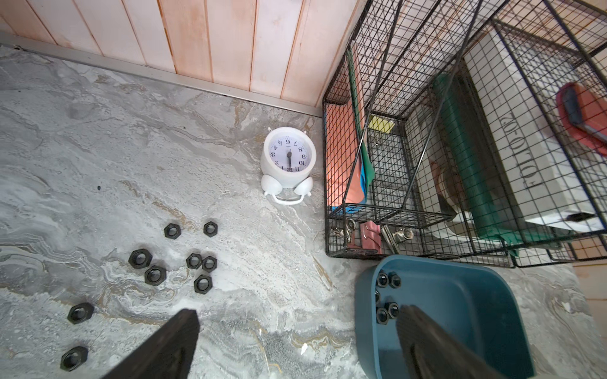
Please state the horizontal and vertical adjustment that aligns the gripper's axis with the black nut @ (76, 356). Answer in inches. Left: 9.1 in and down: 6.1 in.
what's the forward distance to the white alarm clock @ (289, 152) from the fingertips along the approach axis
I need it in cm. 27.3 cm.
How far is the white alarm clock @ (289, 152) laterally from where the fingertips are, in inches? Left: 0.5 in.
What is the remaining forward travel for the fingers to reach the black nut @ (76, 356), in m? 0.064 m.
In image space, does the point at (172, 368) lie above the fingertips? No.
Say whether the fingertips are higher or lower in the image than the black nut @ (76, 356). Higher.
